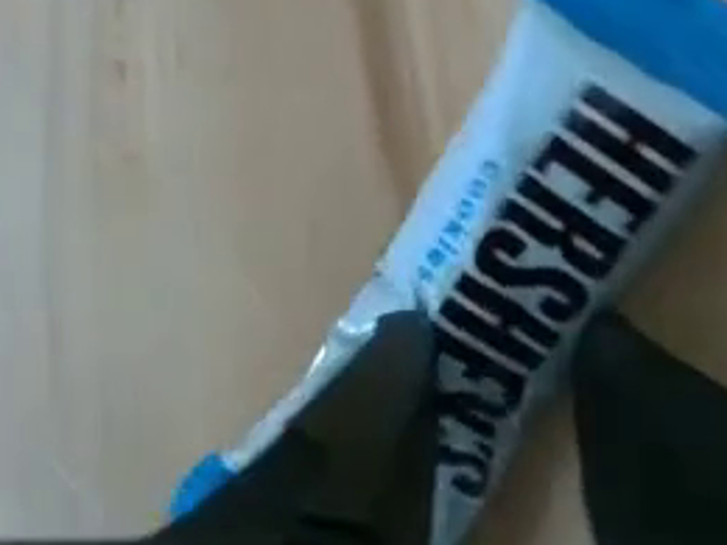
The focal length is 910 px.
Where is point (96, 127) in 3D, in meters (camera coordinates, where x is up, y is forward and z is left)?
(0.020, 0.127, 0.037)

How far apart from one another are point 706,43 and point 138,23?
7.5cm

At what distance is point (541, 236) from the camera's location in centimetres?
9.3

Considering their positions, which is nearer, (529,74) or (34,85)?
(529,74)

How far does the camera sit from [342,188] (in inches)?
4.53

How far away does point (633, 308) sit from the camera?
0.104 metres

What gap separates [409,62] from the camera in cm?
11.0

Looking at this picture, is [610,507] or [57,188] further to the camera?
[57,188]

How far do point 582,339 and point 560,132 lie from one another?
24 millimetres

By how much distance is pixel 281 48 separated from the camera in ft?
0.381

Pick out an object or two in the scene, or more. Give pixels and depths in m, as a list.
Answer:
- blue-and-white candy [571,230]: 0.092 m

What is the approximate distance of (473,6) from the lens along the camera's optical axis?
107 mm

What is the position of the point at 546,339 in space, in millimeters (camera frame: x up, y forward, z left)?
(-7, 96, -20)

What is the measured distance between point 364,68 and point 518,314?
38 mm

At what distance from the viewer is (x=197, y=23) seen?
4.72 inches

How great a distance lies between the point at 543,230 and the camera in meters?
0.093

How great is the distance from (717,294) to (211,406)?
0.218ft
